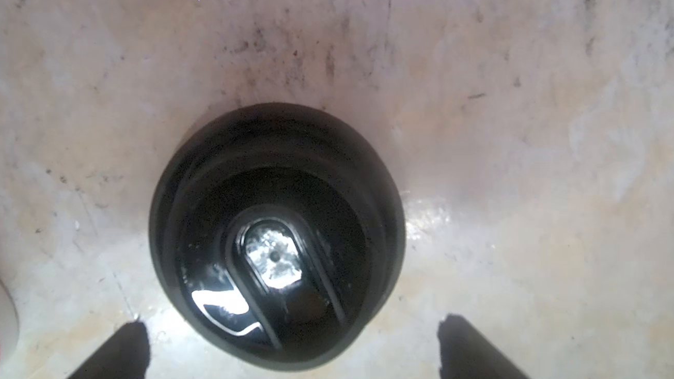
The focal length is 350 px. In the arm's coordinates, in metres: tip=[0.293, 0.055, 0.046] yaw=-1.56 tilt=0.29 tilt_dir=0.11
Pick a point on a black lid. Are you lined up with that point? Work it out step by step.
Black lid: pixel (276, 234)
Spot straight below the gripper: (294, 305)
Gap right in the image ≈ -0.006 m
Gap up in the image ≈ 0.024 m
Image right, in the arm's axes = (cos(yaw), sin(yaw)) = (cos(-1.56), sin(-1.56)) = (0.011, -1.000)
Image up, in the arm's axes = (-sin(yaw), cos(yaw)) = (1.000, 0.011)
Move = gap right × image right + gap up × image up = -0.006 × (0.011, -1.000) + 0.024 × (1.000, 0.011) = (0.024, 0.006) m
Target = tip + move = (0.293, 0.055) + (0.024, 0.006) = (0.317, 0.061) m
Length of the move = √(0.024² + 0.006²) = 0.025 m
Lined up (within 0.02 m)? 0.025 ≥ 0.02, so no
